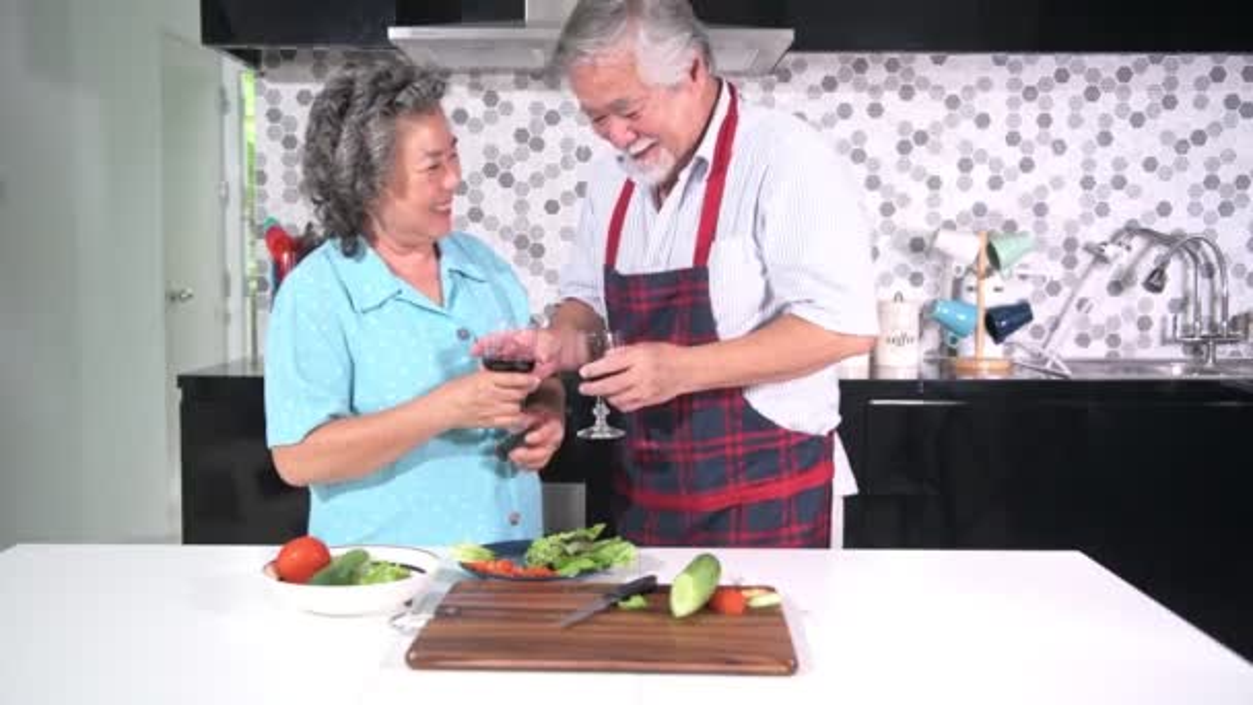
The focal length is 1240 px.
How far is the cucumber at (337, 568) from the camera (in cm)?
164.2
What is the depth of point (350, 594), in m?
1.574
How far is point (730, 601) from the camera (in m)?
1.575
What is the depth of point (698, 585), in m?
1.546
